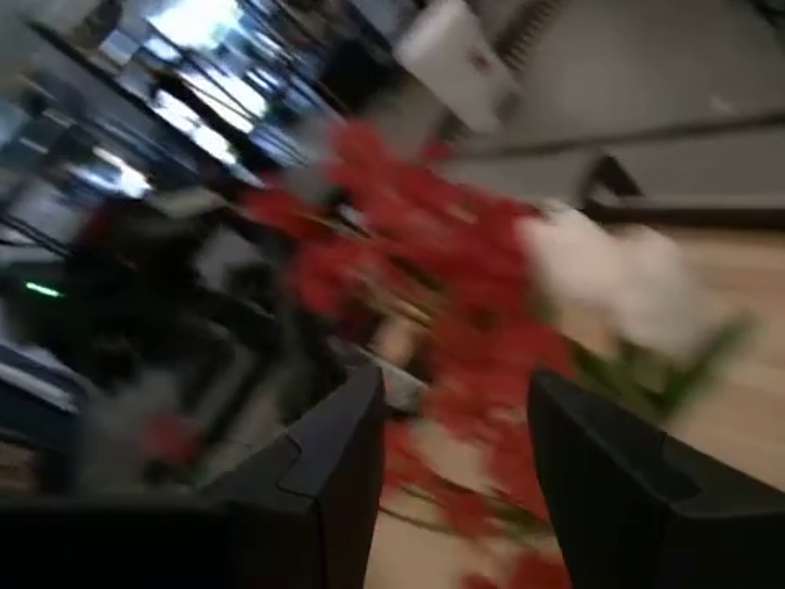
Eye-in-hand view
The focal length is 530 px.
Give the depth of the red flowers seen at (406, 246) relative to the camera. Tell me briefly.
=> Maybe 222 millimeters.
How far in the gripper's pointing direction does the white tulip seen at (620, 280) lie beyond the fingertips? Tell me briefly.
=> 81 millimeters or so.
What side-to-side motion aligns the claw with the white tulip seen at (620, 280)? Tell me briefly.
=> 63 millimeters to the right, approximately.
how much do we shift the wrist sideways to center the fingers on the red flowers seen at (406, 246)
Tell me briefly.
=> For the red flowers seen at (406, 246): 12 millimeters to the left.
